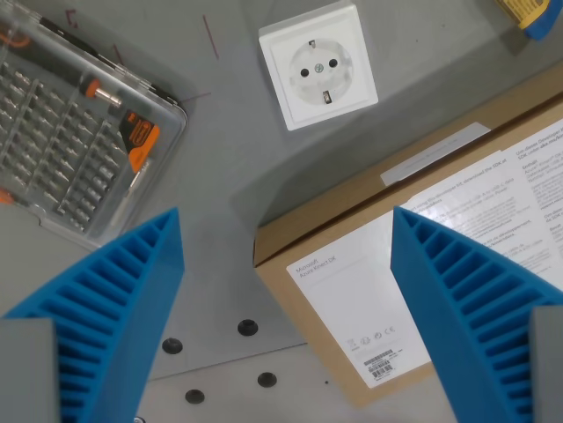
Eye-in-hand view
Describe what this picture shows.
Seen from above between two blue ribbed gripper fingers, a grey work surface holds a white power socket, a clear case of small metal bits and a brown cardboard box with white labels, with part of a yellow and blue object at the top right.
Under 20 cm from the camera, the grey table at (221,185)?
no
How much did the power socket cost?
The photo can't show its price.
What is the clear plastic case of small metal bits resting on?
The clear plastic case is resting on a grey surface.
